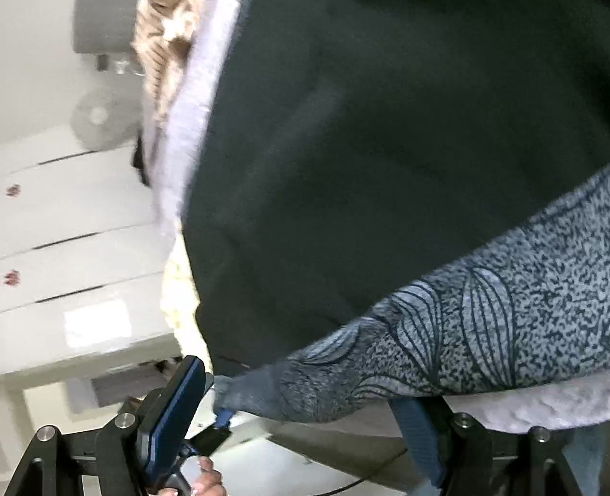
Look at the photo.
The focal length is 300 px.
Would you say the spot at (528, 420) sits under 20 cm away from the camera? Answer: yes
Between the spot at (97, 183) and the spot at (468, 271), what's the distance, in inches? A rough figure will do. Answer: 88 in
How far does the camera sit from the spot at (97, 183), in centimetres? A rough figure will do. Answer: 168 cm
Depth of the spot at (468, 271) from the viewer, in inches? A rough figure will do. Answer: 4 in
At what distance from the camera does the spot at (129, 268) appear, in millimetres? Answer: 1648 mm
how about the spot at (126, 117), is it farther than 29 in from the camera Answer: yes
